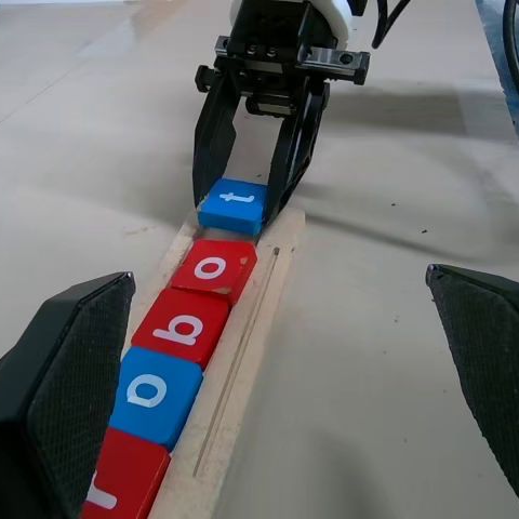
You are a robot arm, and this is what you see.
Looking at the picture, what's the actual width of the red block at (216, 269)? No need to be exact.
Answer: 3 cm
